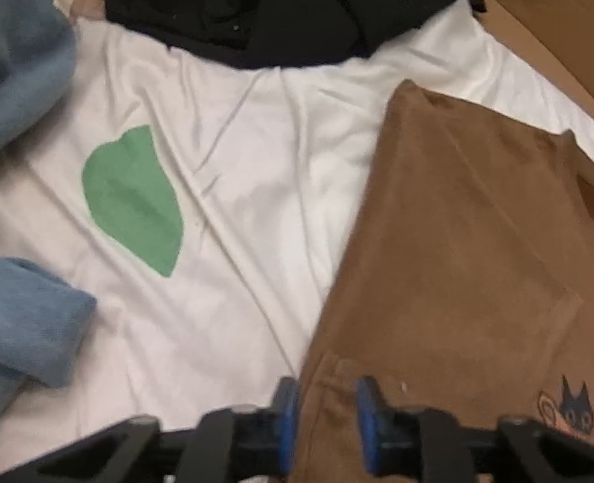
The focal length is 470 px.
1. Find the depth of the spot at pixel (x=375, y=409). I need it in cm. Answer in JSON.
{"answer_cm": 10.9}
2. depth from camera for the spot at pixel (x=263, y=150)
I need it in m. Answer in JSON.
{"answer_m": 0.264}
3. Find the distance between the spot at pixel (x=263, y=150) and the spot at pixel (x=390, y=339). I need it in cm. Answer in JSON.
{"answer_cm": 12.6}
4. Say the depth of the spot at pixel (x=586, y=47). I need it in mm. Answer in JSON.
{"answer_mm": 485}
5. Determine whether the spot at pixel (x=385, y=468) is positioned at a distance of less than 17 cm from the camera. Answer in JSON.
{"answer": true}
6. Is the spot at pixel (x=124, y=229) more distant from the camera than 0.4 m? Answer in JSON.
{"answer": false}
